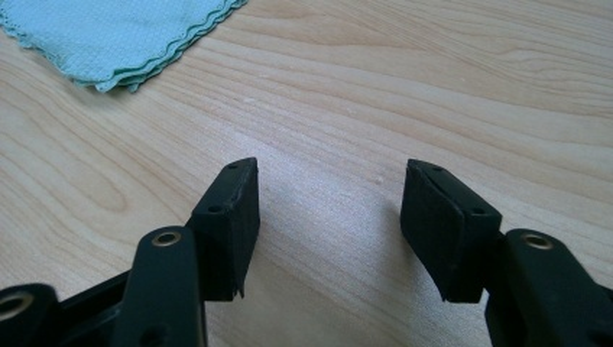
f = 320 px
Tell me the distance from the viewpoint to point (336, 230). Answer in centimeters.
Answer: About 10.6 cm.
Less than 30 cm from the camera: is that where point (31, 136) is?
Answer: Yep.
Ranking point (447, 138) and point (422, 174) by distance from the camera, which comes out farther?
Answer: Point (447, 138).
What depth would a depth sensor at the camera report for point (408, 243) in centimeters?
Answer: About 10.4 cm.
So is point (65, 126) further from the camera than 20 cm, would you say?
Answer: Nope.
